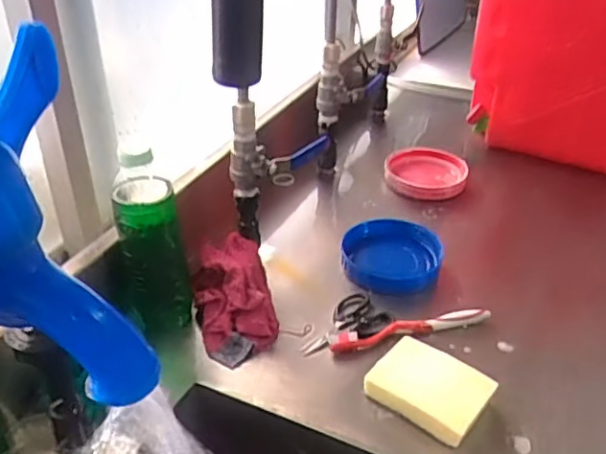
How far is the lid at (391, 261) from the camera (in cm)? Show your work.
Endpoints: (340, 255), (443, 255)
True span ≈ 12.7 cm
Span in pixels = 443 - 340 = 103 px
Focal length ≈ 620 px
Distance from the camera = focal length * true span / span in pixels = 620 * 12.7 / 103 = 76.4 cm
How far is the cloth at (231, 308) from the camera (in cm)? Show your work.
Endpoints: (206, 244), (237, 366)
True span ≈ 14.0 cm
Span in pixels = sqrt((237 - 206)^2 + (366 - 244)^2) = 126 px
Distance from the camera = focal length * true span / span in pixels = 620 * 14.0 / 126 = 68.9 cm
